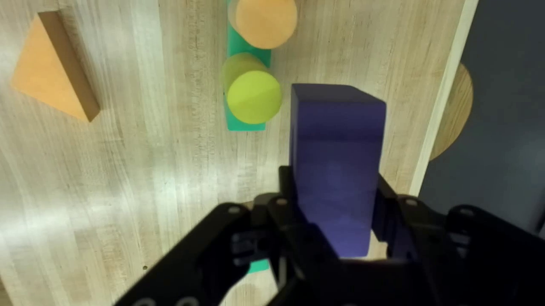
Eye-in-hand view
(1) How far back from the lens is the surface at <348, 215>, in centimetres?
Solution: 14.9 cm
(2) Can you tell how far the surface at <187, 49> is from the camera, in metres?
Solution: 0.338 m
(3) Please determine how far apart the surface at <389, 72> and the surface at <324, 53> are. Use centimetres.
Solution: 9.3 cm
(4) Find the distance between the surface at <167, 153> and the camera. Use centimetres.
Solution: 38.6 cm
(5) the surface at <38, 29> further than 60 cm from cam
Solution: Nope
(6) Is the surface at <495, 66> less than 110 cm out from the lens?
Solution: Nope
